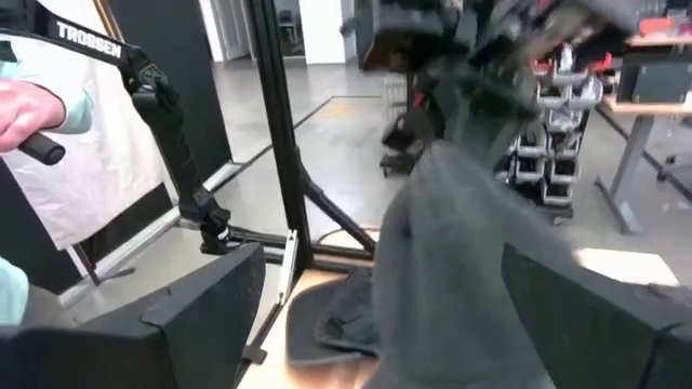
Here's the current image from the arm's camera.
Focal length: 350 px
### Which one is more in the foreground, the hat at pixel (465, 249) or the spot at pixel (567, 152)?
The hat at pixel (465, 249)

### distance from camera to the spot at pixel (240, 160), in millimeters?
Roughly 3465 millimeters

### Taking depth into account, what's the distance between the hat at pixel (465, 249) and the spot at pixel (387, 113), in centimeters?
Roughly 291 centimeters

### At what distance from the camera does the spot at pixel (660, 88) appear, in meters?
Roughly 1.84 meters

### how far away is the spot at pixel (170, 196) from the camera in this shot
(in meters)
Roughly 2.68 meters

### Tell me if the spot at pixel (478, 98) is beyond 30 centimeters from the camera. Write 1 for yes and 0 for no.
0

